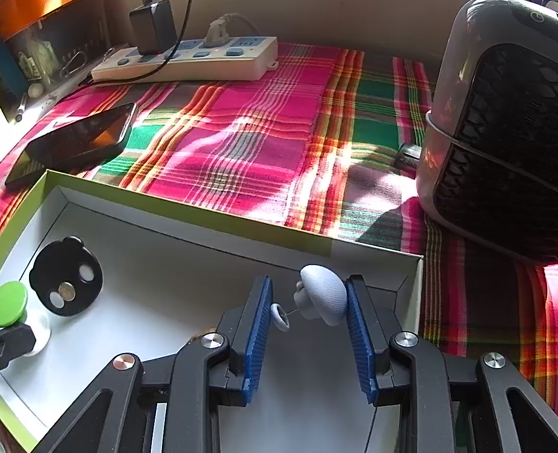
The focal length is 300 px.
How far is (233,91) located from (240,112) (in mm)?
45

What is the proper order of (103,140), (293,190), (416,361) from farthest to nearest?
(103,140) → (293,190) → (416,361)

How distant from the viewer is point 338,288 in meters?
0.108

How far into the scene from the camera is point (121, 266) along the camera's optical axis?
15.6 cm

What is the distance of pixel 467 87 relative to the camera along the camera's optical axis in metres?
0.093

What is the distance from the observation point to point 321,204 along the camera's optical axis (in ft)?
0.572

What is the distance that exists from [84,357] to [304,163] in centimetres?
18.3

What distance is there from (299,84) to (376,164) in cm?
13.2

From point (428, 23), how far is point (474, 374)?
1.288 ft

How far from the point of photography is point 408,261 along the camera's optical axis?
110mm

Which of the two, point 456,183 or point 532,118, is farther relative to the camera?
point 456,183

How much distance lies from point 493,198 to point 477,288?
5.2 cm

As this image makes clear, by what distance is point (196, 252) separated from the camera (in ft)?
0.515

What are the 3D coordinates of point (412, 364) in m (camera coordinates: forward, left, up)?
(0.068, -0.035, -0.038)

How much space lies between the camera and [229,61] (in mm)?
262

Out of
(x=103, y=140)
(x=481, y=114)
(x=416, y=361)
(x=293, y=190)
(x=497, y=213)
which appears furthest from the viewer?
(x=103, y=140)

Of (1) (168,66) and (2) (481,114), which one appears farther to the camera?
(1) (168,66)

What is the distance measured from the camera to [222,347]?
80mm

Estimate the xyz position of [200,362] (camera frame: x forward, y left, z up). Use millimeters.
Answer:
(74, 22, -37)

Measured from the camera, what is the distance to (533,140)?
0.085m

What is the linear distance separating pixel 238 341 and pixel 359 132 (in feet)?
0.614

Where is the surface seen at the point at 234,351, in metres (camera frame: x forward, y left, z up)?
(0.079, 0.013, -0.035)

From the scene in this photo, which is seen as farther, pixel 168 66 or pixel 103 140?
pixel 168 66
